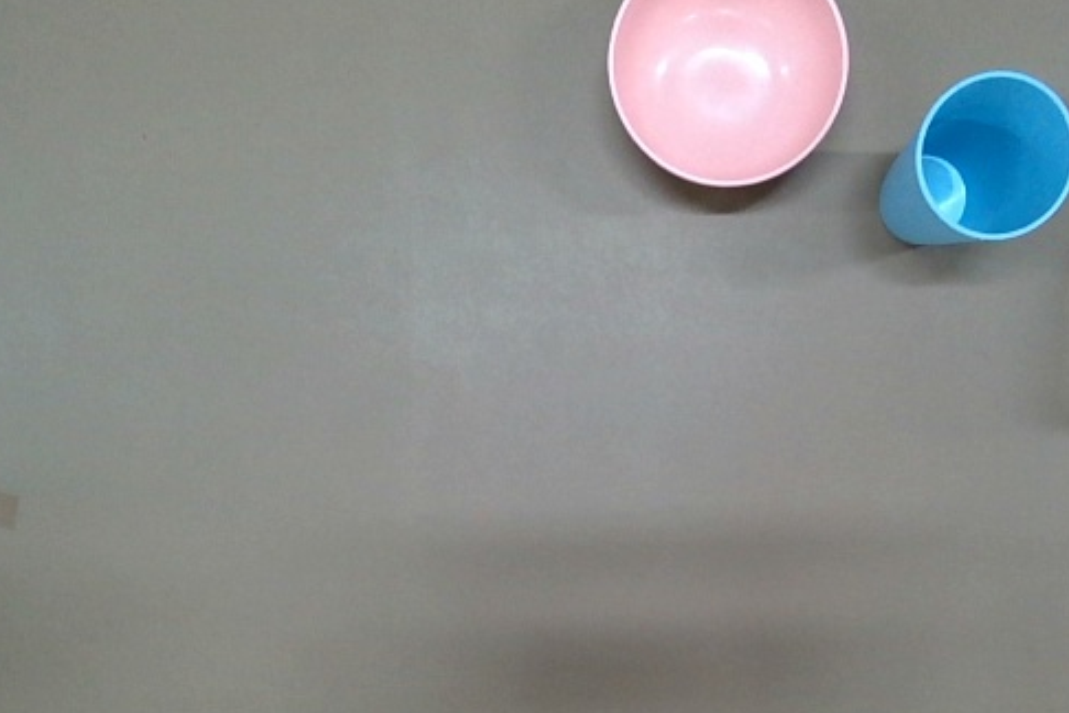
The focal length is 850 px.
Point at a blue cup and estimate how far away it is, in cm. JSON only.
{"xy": [988, 166], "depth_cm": 49.8}
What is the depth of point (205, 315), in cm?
54.3
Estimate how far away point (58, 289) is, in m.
0.54
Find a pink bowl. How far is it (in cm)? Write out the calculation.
Pixel: (729, 45)
Edges: (610, 67), (847, 67)
Span in pixels = 847 − 610 = 237 px
Real span ≈ 13.5 cm
Distance from the camera = focal length × real span ÷ span in pixels = 850 × 13.5 ÷ 237 = 48.4 cm
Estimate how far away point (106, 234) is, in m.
0.54
